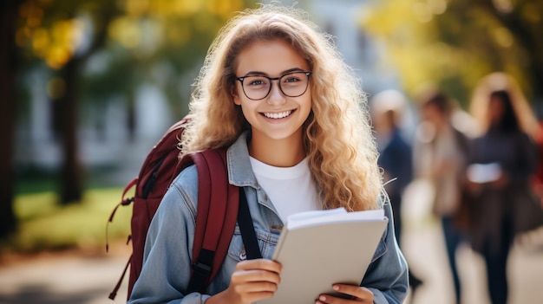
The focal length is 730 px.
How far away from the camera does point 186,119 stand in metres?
2.83

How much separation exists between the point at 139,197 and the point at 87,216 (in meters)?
12.1

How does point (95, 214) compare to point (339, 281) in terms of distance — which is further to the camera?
point (95, 214)

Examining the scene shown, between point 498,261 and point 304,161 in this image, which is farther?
point 498,261

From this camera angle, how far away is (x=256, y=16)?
2672mm

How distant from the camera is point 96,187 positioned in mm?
22844

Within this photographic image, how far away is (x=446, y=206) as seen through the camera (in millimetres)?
7207

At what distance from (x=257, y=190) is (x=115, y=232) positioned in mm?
10356

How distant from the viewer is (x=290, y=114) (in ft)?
8.34

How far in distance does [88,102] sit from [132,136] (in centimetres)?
607

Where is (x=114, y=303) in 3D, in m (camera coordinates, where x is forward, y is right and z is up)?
(7.31, -1.57, -1.51)

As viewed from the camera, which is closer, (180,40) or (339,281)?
(339,281)

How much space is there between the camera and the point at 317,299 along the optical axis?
92.4 inches

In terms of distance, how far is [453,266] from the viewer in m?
7.05

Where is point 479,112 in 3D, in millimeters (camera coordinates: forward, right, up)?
(7344, 2079, 399)

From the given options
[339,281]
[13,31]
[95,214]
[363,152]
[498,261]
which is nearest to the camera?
[339,281]

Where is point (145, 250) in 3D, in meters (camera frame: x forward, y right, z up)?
(2.43, -0.42, -0.33)

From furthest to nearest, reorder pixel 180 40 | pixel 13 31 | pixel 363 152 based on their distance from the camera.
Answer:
pixel 180 40 → pixel 13 31 → pixel 363 152

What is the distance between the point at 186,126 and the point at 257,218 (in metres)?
0.52

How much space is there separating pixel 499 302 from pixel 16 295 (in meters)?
4.81

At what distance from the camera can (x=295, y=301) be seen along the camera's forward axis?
2326 mm

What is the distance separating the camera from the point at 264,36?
2.53m

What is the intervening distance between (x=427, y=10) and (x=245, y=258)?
11.6 m
